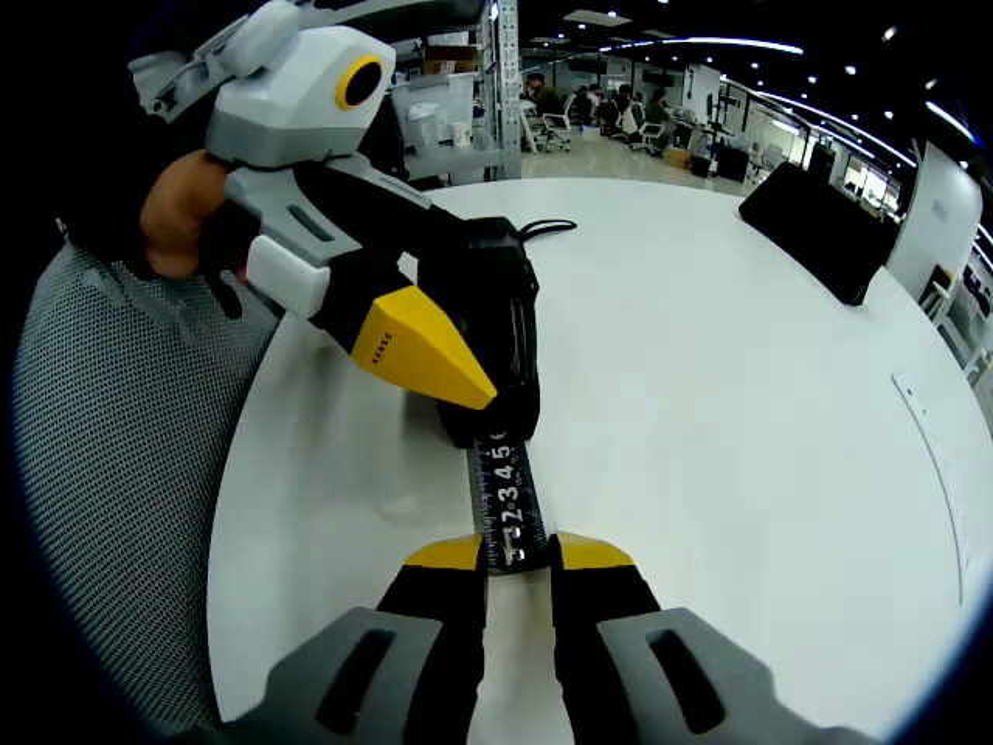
The photo places the black tape measure at pixel (501, 480) at a depth of 0.132 meters.
The black tape measure at pixel (501, 480) has a width of 0.023 meters.
